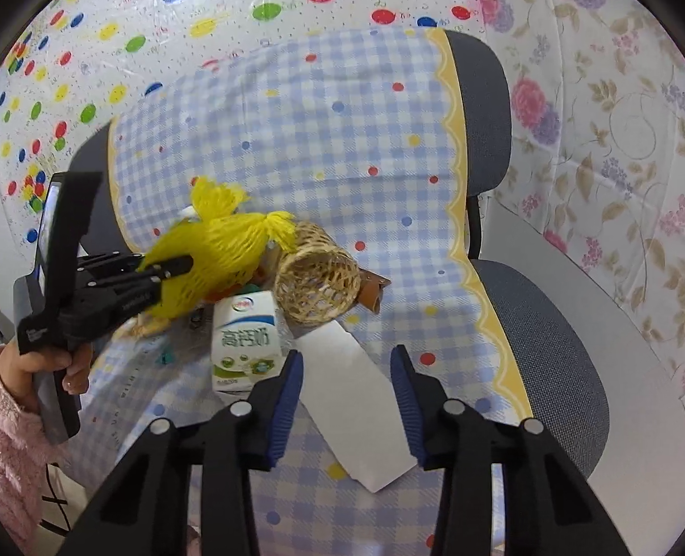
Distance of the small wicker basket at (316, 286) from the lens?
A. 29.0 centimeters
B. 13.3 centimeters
A
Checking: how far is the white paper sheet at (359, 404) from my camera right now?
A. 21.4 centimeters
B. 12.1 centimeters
A
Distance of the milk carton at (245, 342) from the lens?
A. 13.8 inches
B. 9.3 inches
B
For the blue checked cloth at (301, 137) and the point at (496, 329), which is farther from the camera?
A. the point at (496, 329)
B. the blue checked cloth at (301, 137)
B
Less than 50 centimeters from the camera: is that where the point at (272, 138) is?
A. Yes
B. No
A
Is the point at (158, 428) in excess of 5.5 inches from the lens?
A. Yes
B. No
B
